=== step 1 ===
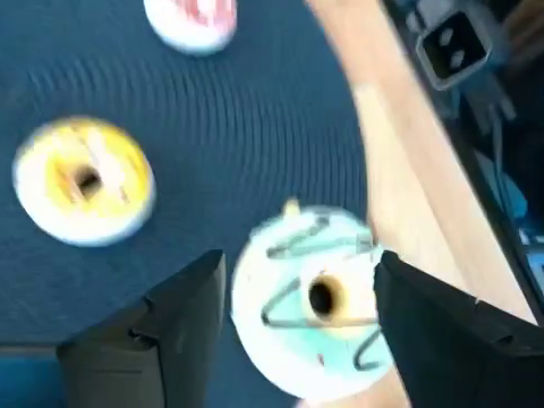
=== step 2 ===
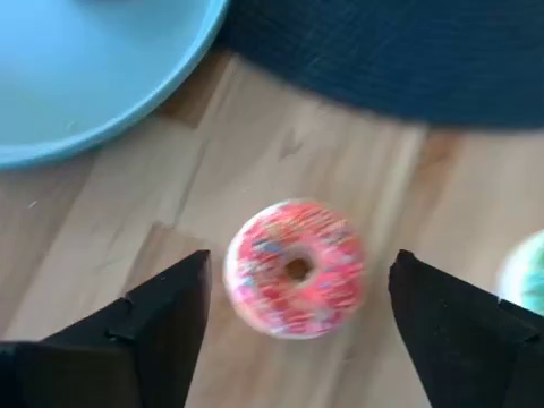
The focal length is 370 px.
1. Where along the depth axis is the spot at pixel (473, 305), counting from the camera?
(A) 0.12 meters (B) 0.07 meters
(B)
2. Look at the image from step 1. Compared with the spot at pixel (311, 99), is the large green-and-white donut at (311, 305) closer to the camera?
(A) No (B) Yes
(B)
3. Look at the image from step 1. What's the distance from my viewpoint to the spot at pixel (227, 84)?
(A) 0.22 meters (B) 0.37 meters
(A)
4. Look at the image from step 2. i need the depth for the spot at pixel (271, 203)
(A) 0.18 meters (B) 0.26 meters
(A)
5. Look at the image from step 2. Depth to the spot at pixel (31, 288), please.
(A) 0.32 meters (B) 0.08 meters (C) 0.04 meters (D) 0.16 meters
(D)
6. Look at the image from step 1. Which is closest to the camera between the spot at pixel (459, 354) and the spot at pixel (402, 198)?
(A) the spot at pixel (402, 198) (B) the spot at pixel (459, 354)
(B)
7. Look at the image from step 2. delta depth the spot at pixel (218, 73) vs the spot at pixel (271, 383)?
0.03 meters.
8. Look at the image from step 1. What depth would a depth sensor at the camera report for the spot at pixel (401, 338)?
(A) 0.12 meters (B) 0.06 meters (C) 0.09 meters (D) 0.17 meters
(C)
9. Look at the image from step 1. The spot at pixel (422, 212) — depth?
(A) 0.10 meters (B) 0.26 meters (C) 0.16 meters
(B)
